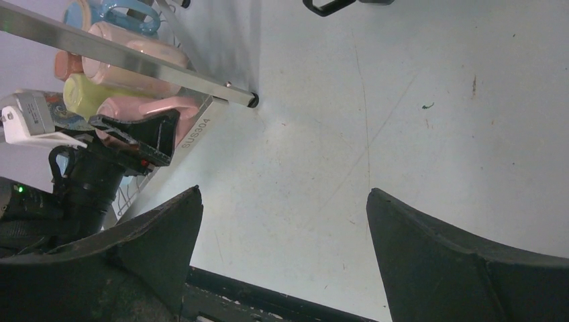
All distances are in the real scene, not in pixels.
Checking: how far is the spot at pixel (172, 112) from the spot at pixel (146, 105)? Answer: Just about 3.3 centimeters.
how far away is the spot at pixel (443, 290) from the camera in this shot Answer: Its depth is about 7.8 centimeters.
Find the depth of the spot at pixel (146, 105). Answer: Close to 37.2 centimeters.
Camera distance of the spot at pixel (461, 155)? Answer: Around 29.8 centimeters.
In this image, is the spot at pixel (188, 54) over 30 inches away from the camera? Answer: No
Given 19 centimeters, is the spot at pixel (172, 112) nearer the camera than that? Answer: No
